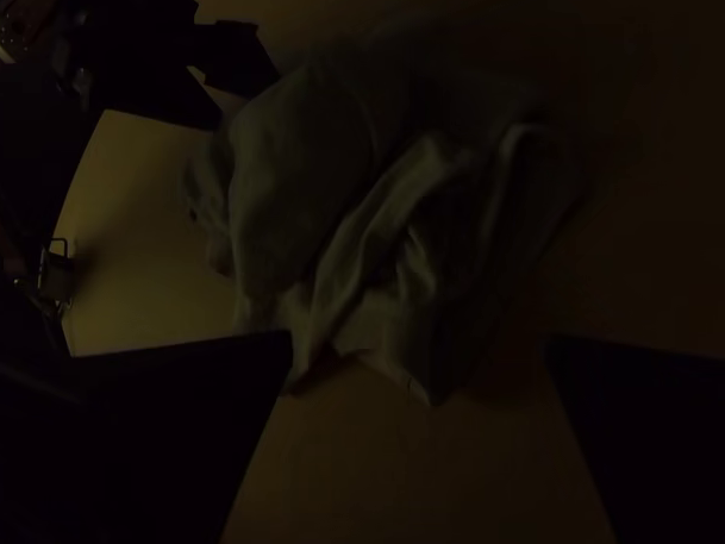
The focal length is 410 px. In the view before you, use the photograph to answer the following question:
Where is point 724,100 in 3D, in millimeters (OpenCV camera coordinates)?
(202, -95, 148)

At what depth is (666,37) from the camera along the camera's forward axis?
171mm

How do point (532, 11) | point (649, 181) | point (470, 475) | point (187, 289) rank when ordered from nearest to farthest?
1. point (649, 181)
2. point (470, 475)
3. point (532, 11)
4. point (187, 289)

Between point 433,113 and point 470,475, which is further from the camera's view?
point 433,113

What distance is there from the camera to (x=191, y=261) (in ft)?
1.21

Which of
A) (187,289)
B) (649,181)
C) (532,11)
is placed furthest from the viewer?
(187,289)

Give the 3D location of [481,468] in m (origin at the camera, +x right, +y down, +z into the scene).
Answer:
(0.060, 0.107, 0.195)

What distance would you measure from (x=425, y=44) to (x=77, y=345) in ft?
2.08

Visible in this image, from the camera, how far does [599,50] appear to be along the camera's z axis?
0.643ft

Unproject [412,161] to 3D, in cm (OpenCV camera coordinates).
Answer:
(2.5, -5.6, 20.2)

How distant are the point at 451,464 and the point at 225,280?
22.9 centimetres

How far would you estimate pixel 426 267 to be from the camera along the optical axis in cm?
19.3

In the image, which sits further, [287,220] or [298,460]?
[298,460]

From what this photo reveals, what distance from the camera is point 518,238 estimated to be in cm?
20.2

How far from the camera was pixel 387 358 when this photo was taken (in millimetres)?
188

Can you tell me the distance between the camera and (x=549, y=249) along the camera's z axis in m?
0.20

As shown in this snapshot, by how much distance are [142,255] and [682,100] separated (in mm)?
523

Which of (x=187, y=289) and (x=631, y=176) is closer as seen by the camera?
(x=631, y=176)

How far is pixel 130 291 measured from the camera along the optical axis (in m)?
0.44

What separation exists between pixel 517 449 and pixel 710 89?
233 millimetres

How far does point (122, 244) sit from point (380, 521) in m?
0.46

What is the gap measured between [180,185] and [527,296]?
0.35 meters

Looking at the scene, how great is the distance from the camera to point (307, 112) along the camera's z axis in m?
0.20
